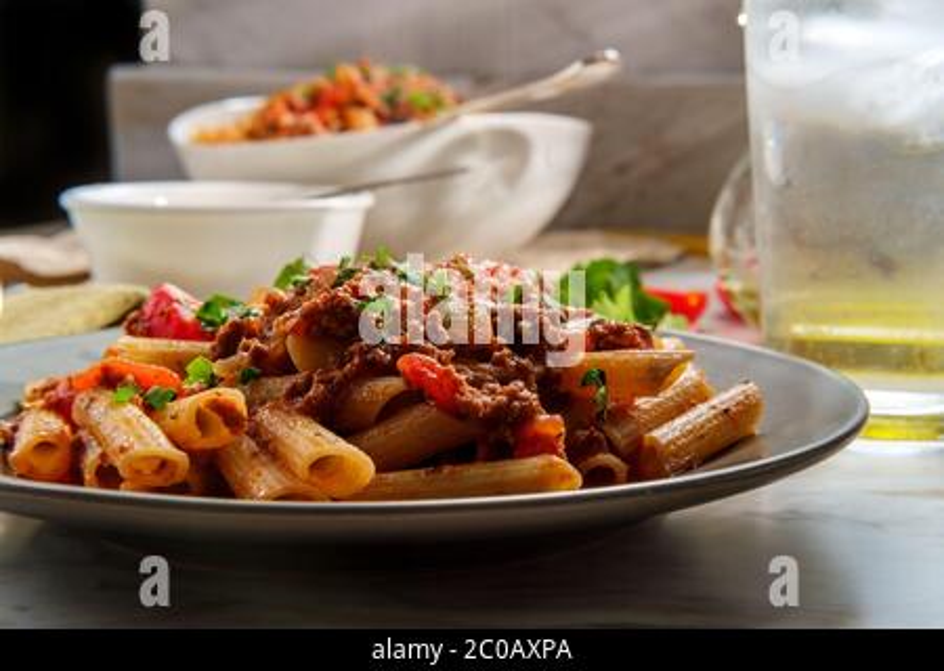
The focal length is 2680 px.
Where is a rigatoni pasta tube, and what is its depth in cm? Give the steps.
Pixel: (475, 481)
Edge pixels: (351, 498), (577, 472)
Apparent size = √((577 - 351)² + (498 - 472)²) = 227 px
Real size ≈ 5.1 cm
Depth = focal length × real size / apparent size = 2680 × 5.1 / 227 = 60.2 cm
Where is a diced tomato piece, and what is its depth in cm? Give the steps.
Pixel: (124, 372)
Edge pixels: (68, 378), (179, 376)
Apparent size = √((179 - 68)² + (378 - 376)²) = 111 px
Real size ≈ 2.6 cm
Depth = focal length × real size / apparent size = 2680 × 2.6 / 111 = 62.8 cm
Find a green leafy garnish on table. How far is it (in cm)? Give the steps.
Pixel: (615, 292)
Edge pixels: (565, 275), (668, 313)
Apparent size = √((668 - 565)² + (313 - 275)²) = 110 px
Real size ≈ 3.3 cm
Depth = focal length × real size / apparent size = 2680 × 3.3 / 110 = 80.4 cm
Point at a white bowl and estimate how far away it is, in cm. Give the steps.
Pixel: (391, 152)
Edge pixels: (177, 152), (571, 185)
Apparent size = √((571 - 177)² + (185 - 152)²) = 395 px
Real size ≈ 14.9 cm
Depth = focal length × real size / apparent size = 2680 × 14.9 / 395 = 101.1 cm
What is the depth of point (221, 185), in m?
0.973
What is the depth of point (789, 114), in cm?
70.1
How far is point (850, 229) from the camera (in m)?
0.689
